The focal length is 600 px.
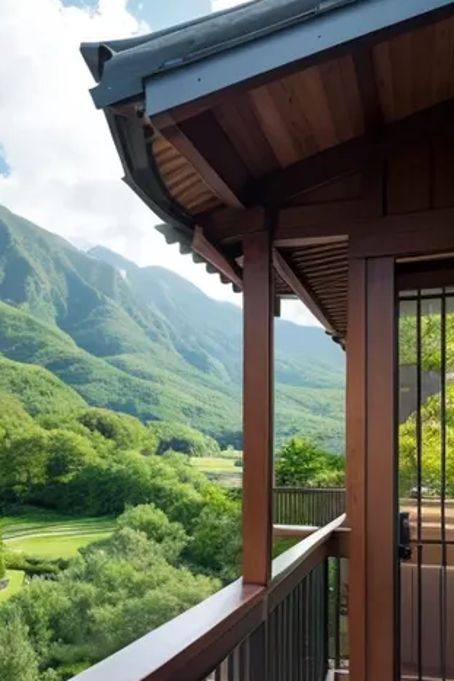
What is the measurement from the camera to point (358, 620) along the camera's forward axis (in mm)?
2483

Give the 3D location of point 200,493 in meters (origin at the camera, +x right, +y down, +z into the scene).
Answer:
(-1.07, 6.26, 23.99)

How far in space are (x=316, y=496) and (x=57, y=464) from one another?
15.0 m

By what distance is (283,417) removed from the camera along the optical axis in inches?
893

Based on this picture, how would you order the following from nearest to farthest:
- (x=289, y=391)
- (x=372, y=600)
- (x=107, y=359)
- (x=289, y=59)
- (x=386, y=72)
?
(x=289, y=59), (x=386, y=72), (x=372, y=600), (x=289, y=391), (x=107, y=359)

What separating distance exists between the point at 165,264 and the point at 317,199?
48.3 m

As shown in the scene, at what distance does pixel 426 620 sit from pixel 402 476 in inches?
25.3

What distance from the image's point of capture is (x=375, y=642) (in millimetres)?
2427

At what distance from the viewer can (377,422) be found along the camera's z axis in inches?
100

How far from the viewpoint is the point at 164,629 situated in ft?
4.40

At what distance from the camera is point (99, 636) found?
17035 millimetres

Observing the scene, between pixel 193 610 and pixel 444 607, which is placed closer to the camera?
pixel 193 610

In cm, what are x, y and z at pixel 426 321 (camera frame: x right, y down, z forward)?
(89, -8, 269)

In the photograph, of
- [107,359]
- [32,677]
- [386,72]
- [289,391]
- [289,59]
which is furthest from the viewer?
[107,359]

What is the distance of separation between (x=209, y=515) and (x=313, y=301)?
2000 cm

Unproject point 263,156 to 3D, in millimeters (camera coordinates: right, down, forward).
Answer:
(125, -623, 2096)

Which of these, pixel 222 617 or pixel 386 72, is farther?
pixel 386 72

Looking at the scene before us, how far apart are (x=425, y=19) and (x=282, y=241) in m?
1.17

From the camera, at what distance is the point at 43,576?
19581 millimetres

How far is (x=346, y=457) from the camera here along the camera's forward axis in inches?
101

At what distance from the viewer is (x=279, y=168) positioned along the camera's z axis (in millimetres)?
2245

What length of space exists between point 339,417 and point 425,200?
19942 millimetres

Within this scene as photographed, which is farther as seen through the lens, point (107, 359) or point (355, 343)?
point (107, 359)
